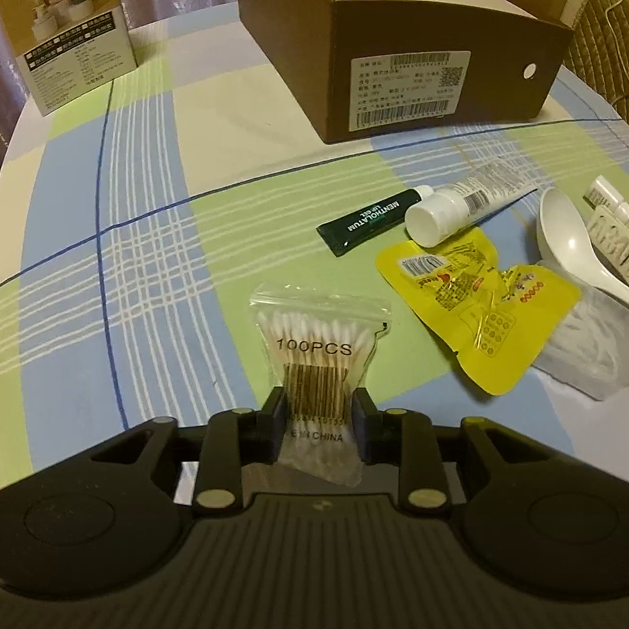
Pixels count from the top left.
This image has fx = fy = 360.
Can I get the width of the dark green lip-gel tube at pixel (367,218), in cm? About 1.9 centimeters.
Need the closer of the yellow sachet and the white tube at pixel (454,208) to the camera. The yellow sachet.
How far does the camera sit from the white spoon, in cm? About 20.2 centimeters.
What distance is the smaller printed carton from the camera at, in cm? About 26.2 centimeters.
